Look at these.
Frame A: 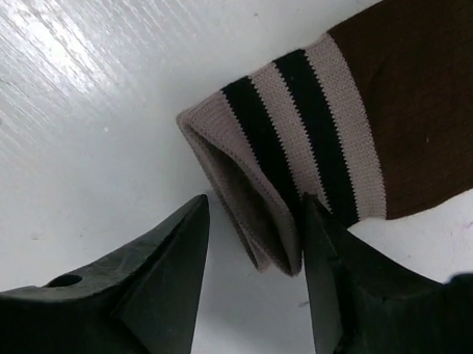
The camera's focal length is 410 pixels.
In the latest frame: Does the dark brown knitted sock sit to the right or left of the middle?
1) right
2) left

1

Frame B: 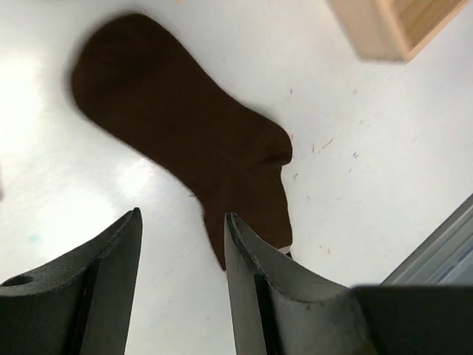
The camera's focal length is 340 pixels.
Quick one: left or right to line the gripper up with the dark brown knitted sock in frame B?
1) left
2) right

1

